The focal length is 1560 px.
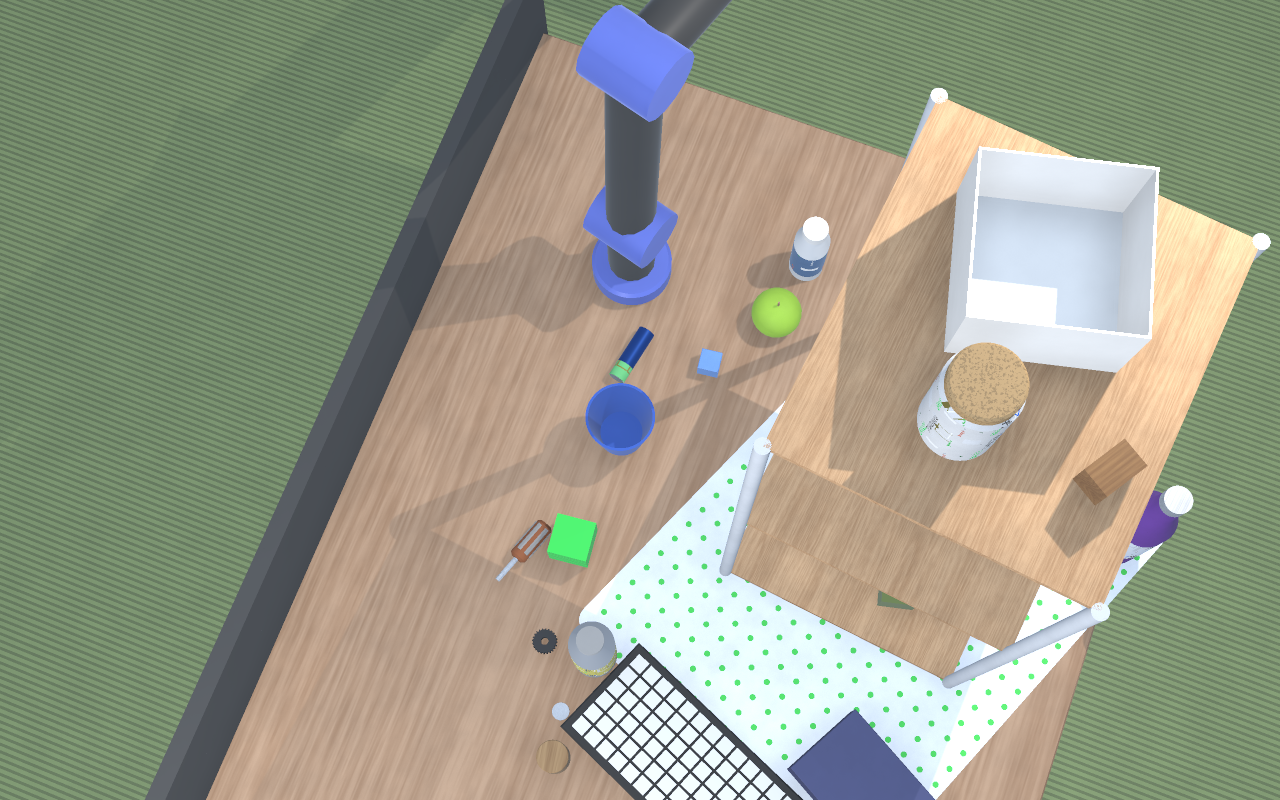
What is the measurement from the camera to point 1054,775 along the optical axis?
93.37 inches

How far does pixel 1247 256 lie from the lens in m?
1.260

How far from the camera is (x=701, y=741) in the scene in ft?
5.773

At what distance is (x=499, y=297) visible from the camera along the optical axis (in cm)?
191.7

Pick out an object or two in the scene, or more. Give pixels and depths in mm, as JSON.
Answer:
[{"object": "cylinder", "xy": [553, 757], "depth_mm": 1729}, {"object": "battery", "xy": [631, 354], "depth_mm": 1875}]

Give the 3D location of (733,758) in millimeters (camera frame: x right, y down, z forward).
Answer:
(105, 403, 1755)

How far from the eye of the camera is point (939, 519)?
3.955 ft

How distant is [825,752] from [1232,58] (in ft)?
5.214

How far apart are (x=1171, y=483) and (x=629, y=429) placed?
1064mm

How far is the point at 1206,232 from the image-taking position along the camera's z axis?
1.265 meters

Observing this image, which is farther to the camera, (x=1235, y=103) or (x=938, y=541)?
(x=1235, y=103)

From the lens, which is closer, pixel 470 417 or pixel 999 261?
pixel 999 261

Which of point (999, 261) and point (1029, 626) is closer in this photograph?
point (999, 261)

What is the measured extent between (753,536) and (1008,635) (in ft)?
1.343

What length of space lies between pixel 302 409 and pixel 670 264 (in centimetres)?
88.2

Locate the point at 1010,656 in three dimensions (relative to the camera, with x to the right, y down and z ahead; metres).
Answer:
(0.346, 0.240, 1.460)

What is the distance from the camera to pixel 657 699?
1.772 meters

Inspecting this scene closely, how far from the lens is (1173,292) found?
4.108ft
